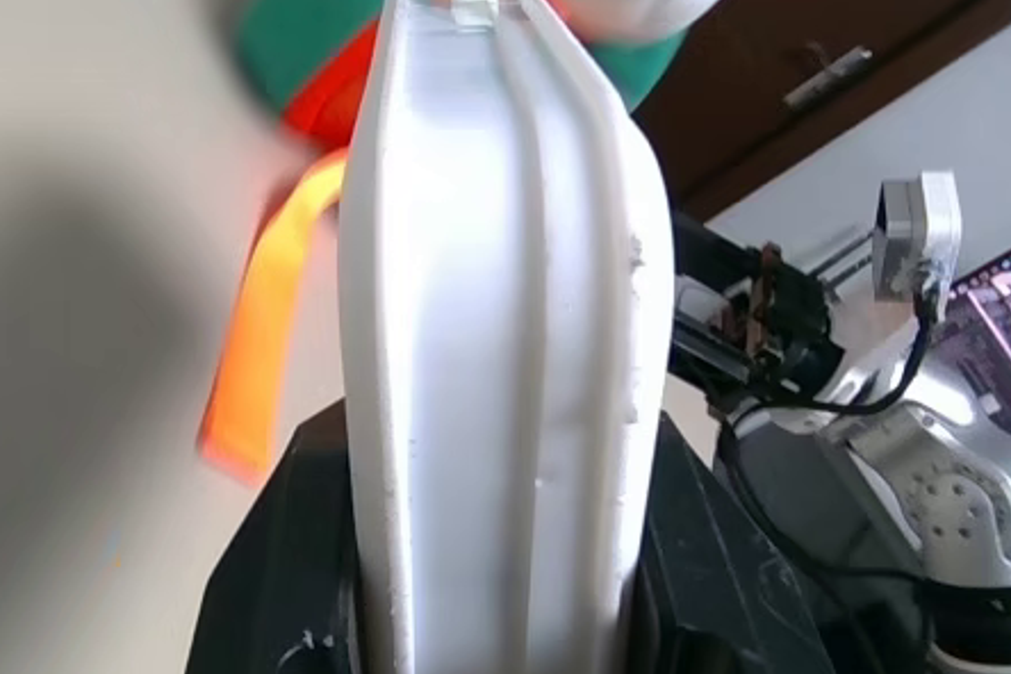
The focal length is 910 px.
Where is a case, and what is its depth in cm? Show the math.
Location: (492, 363)
Endpoints: (344, 365), (663, 365)
Apparent size = 663 - 344 = 319 px
True size ~ 2.8 cm
Depth = focal length * true size / apparent size = 910 * 2.8 / 319 = 8.0 cm
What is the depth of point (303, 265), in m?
0.426
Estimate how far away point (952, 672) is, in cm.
52.3
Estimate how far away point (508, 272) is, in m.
0.077
